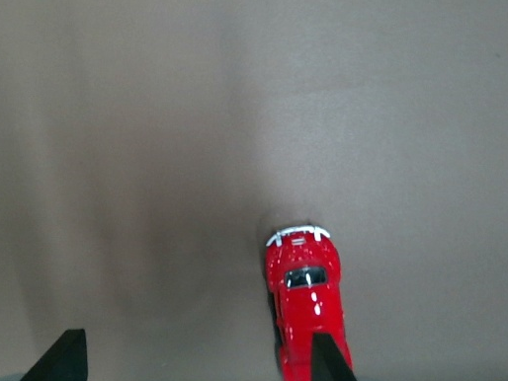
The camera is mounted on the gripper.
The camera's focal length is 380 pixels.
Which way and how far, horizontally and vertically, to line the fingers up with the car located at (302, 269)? Right by 55 mm, up by 14 mm.
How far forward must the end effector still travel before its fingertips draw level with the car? Approximately 61 mm.
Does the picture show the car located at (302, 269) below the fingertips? No.
